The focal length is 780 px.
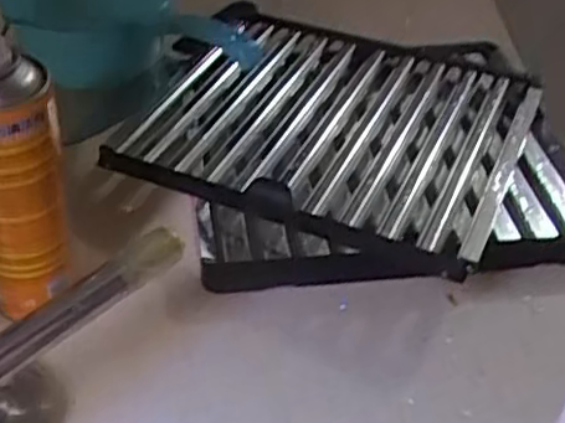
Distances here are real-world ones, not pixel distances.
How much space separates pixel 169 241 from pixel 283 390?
14.3cm

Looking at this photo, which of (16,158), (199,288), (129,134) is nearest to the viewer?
(16,158)

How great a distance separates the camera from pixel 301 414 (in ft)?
1.80

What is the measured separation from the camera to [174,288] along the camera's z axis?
0.62 metres

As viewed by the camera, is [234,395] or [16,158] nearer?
[16,158]

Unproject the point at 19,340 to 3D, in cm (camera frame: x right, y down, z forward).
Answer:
(-15.2, 7.5, 44.6)

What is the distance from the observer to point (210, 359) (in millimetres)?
580

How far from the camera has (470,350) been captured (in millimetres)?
594

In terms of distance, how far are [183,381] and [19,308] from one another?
13.3cm

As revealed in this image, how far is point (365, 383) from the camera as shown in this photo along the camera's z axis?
0.57m

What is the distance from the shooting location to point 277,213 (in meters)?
0.62

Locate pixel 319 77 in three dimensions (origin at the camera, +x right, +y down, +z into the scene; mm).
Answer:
(37, -136, 792)

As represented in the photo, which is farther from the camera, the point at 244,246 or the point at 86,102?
the point at 86,102

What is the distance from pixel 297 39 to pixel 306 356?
1.280ft

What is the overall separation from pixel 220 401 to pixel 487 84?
43.1 cm

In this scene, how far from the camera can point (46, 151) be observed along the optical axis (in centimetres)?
48.7

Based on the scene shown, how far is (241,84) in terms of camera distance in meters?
0.77

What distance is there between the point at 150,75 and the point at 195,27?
7.1cm

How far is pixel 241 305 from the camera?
616mm

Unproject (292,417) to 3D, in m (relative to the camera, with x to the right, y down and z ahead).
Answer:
(0.007, 0.143, 0.547)

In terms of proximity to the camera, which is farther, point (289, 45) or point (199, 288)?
point (289, 45)

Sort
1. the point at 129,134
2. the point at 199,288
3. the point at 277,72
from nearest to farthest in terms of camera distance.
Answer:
the point at 199,288, the point at 129,134, the point at 277,72

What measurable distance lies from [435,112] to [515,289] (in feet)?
0.65
